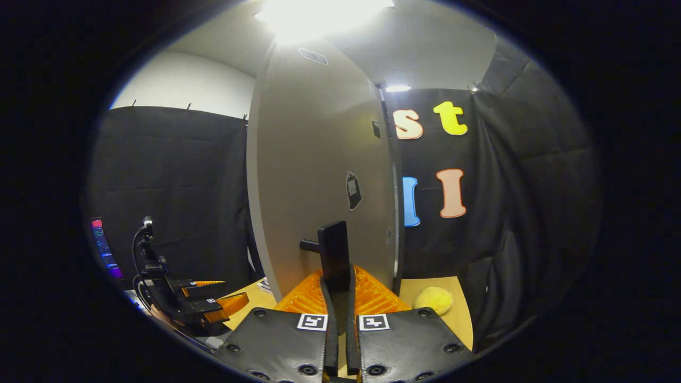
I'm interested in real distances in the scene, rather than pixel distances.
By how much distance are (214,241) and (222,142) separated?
2.669 ft

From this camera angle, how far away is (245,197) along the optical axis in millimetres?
992

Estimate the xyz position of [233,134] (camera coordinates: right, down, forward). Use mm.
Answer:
(-793, -515, 999)

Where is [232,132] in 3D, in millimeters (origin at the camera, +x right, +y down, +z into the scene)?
(-812, -533, 998)

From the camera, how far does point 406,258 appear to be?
0.813m

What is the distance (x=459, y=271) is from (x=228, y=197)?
156.0 cm

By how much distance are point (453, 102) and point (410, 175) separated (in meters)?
0.629

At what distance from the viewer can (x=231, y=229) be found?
37.11 inches

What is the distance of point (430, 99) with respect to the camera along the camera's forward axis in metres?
0.757

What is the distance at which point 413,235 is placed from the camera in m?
0.801

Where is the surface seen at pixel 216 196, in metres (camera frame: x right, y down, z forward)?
(-0.859, 0.002, 0.949)

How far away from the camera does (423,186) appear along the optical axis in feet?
2.570

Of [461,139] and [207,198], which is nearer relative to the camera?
[461,139]

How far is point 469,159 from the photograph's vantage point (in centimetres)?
71.9

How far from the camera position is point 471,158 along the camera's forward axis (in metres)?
0.716

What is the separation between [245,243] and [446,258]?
1243 millimetres

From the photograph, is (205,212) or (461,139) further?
(205,212)

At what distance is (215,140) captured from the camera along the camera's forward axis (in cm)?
96.4

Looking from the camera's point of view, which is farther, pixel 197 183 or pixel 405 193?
pixel 197 183

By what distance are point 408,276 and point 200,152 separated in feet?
5.616

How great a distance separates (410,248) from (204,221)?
135.7 cm
